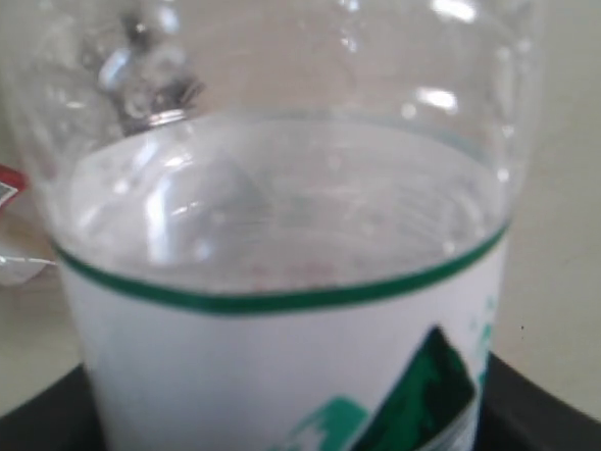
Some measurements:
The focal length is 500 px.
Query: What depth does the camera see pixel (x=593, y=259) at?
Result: 11.7 inches
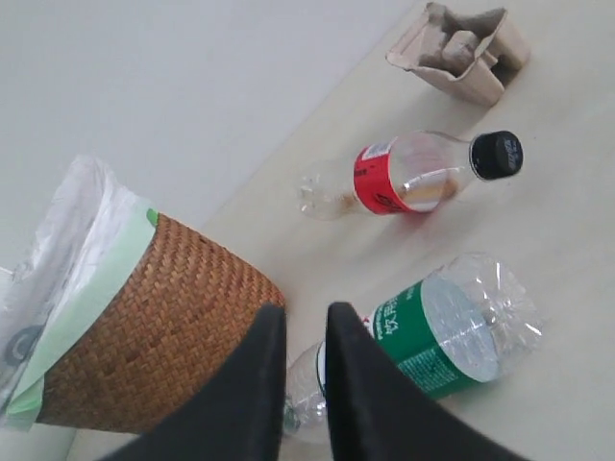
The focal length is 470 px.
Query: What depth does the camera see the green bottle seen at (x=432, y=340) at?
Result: 10.0 inches
